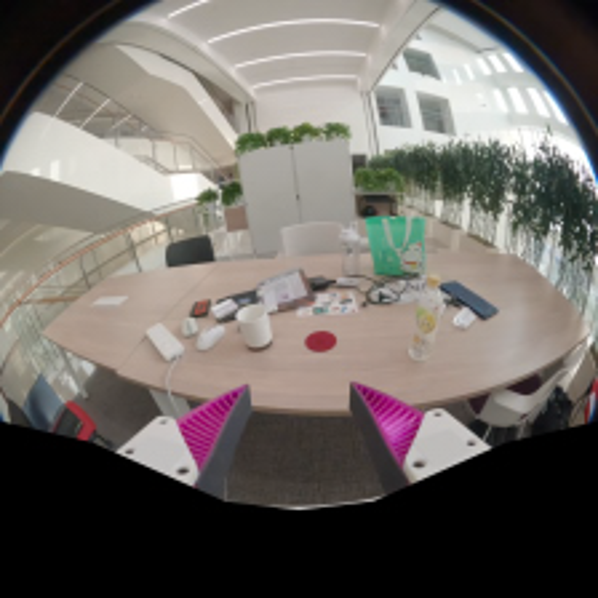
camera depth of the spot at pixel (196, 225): 499.6 centimetres
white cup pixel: (257, 327)
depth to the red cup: Not in frame
